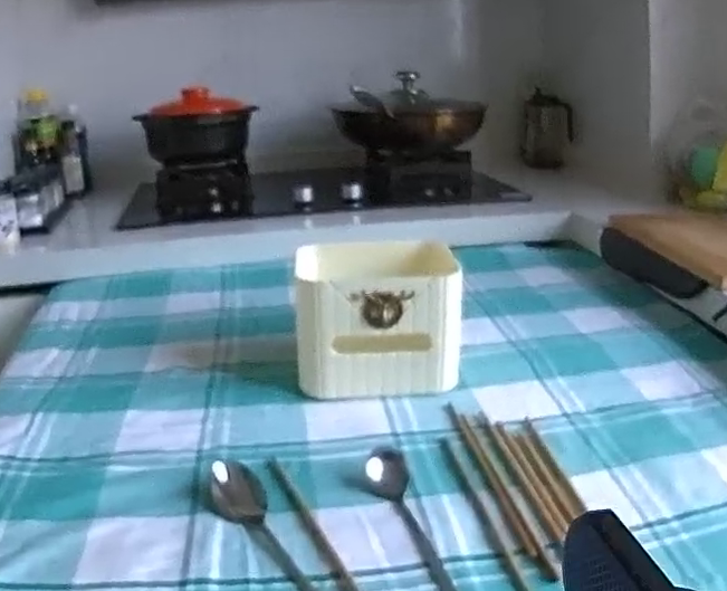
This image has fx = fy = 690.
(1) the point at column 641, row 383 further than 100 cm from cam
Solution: nope
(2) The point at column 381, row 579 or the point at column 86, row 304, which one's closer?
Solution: the point at column 381, row 579
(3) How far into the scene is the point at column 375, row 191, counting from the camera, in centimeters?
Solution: ~130.7 cm
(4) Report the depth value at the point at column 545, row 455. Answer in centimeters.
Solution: ~57.5 cm
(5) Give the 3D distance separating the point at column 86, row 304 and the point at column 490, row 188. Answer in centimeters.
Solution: ~80.1 cm
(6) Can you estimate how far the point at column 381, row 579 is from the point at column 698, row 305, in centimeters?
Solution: ~59.8 cm
